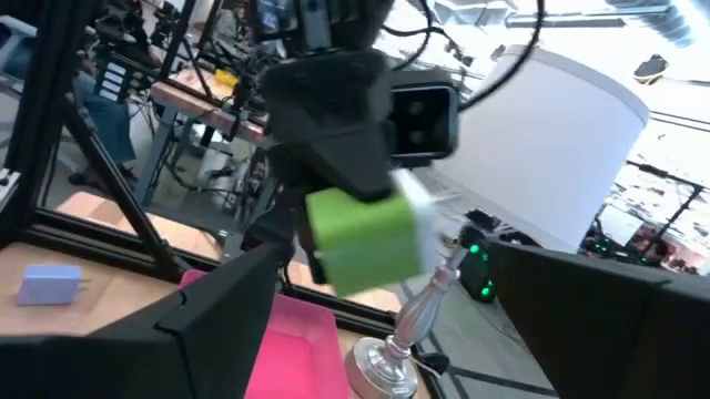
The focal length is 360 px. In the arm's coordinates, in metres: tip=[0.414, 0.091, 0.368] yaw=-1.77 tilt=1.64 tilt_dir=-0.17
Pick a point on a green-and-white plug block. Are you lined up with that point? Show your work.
Green-and-white plug block: at (375, 237)
Spot straight below the gripper: (387, 258)
Gap right in the image ~ -0.005 m
Gap up in the image ~ 0.004 m
Image right, in the arm's axes = (cos(yaw), sin(yaw)) = (cos(-1.77), sin(-1.77)) = (-0.198, -0.980)
Image up, in the arm's axes = (-sin(yaw), cos(yaw)) = (0.980, -0.198)
Move = gap right * image right + gap up * image up = -0.005 * (-0.198, -0.980) + 0.004 * (0.980, -0.198) = (0.005, 0.004) m
New position = tip + move = (0.414, 0.091) + (0.005, 0.004) = (0.419, 0.095) m
Distance to move = sqrt(0.005**2 + 0.004**2) = 0.006 m
Lined up (within 0.02 m)? 0.006 < 0.02, so yes
